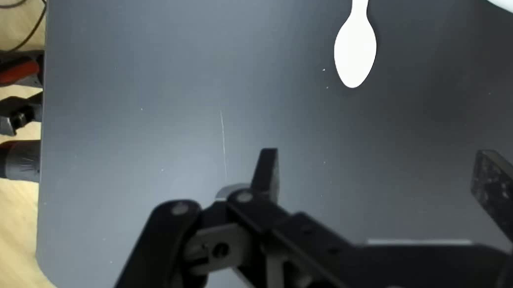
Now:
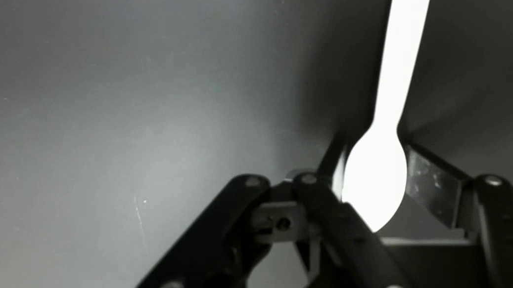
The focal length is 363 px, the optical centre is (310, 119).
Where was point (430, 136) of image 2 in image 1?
[390, 22]
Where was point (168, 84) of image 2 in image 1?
[235, 0]
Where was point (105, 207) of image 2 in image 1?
[195, 87]
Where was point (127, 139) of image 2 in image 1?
[210, 38]
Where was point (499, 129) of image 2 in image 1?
[431, 14]
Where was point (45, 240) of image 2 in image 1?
[157, 115]
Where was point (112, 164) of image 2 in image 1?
[200, 56]
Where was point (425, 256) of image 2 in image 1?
on the gripper
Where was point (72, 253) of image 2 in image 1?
[173, 123]
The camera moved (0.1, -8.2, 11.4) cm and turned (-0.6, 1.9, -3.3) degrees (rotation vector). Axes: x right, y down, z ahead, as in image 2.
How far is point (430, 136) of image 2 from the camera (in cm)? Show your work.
In image 1: (390, 22)
Lens distortion: small
With the camera's turn undone = (390, 22) rotated by (0.6, -1.9, 3.3) degrees = (383, 23)
Parallax in y = 23 - 136 = -113 px
Pixels from centre = 23 - 119 = -96 px
Depth = (focal length · move down - pixels from centre · move ahead) / parallax = (363 · (-8.2) - (-96) · 11.4) / (-113) = (-2976.6 - (-1094.4)) / (-113) = -1882.2 / (-113) = 16.7 cm
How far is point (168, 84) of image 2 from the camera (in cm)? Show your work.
In image 1: (235, 0)
Lens distortion: small
With the camera's turn undone = (235, 0) rotated by (0.6, -1.9, 3.3) degrees = (229, -10)
Parallax in y = -10 - 84 = -94 px
Pixels from centre = -10 - 119 = -129 px
Depth = (focal length · move down - pixels from centre · move ahead) / parallax = (363 · (-8.2) - (-129) · 11.4) / (-94) = (-2976.6 - (-1470.6)) / (-94) = -1506 / (-94) = 16.0 cm
